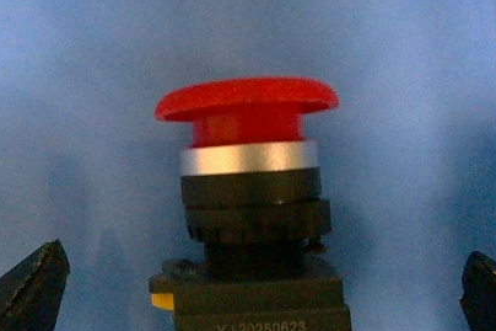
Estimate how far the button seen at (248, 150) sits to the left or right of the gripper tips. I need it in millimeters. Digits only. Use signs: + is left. 2
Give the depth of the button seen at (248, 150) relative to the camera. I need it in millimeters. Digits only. 93
